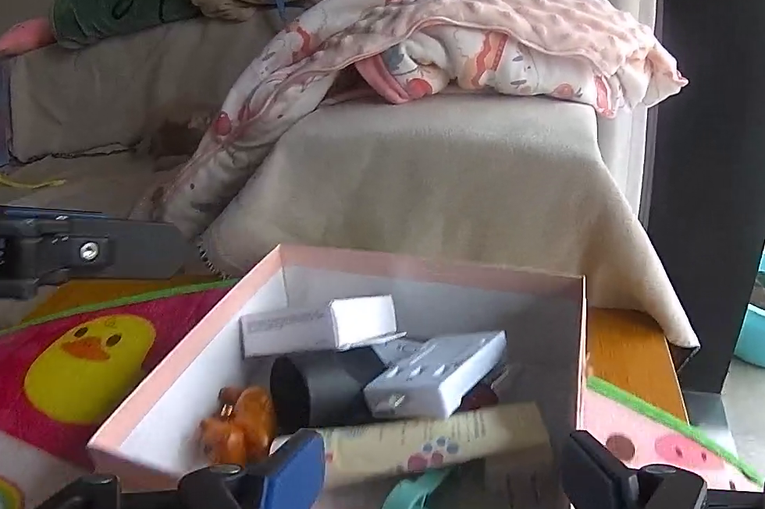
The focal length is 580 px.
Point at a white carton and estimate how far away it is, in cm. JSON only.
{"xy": [320, 323], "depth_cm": 30.7}
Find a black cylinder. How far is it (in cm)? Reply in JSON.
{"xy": [316, 390], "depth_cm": 28.1}
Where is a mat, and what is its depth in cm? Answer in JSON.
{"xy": [66, 370], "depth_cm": 35.2}
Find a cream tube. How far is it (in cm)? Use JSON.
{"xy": [433, 440], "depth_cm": 26.4}
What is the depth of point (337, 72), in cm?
45.1
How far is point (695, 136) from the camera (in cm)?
85.5
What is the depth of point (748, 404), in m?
1.130
